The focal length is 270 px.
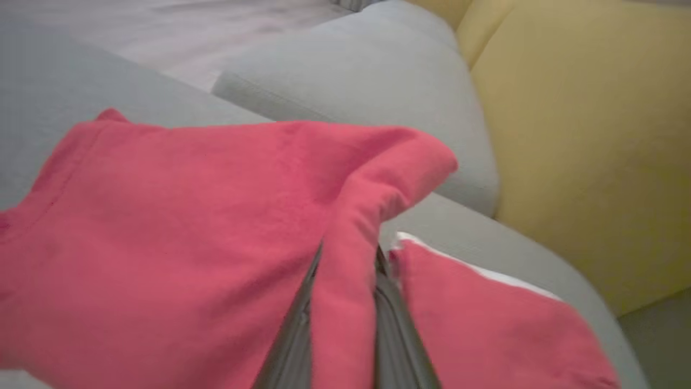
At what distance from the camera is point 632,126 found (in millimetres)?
329

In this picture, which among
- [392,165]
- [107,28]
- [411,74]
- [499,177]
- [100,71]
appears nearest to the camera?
[392,165]

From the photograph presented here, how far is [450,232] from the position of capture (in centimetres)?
27.4

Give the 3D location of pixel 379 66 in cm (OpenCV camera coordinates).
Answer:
(7.7, -33.6, 59.3)

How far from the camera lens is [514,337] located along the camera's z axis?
6.30 inches

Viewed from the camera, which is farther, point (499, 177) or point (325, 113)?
point (499, 177)

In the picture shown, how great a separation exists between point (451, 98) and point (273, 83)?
1.390 feet

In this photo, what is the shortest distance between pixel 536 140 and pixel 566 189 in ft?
0.477

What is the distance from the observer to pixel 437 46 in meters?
1.042

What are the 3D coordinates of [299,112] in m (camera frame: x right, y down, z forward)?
(-0.075, -0.169, 0.433)

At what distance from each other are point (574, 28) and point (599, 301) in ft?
1.984

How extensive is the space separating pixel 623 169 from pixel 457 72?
0.697 metres

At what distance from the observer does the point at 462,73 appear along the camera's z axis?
920mm

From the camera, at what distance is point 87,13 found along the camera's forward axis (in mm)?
1084

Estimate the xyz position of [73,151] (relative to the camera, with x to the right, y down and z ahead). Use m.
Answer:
(-0.140, -0.033, 0.132)

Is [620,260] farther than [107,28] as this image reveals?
No

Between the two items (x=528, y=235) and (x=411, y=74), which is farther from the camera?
(x=411, y=74)

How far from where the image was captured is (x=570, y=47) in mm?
530

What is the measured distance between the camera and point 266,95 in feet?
1.419

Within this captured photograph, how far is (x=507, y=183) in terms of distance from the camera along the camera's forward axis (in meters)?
0.515

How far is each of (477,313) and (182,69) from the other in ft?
4.207

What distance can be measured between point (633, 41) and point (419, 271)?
548 millimetres

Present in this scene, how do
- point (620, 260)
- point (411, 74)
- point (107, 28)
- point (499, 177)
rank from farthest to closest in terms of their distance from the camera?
point (107, 28) → point (411, 74) → point (499, 177) → point (620, 260)
